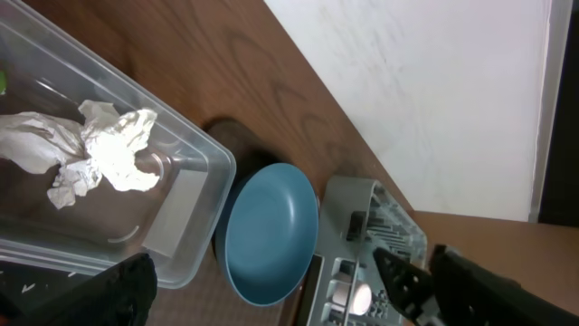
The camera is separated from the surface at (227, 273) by 14.1 inches.
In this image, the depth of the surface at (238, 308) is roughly 16.9 inches.
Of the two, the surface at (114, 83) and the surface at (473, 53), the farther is the surface at (473, 53).
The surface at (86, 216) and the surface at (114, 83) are 5.5 inches apart.
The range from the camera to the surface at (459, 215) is 41.7 inches.
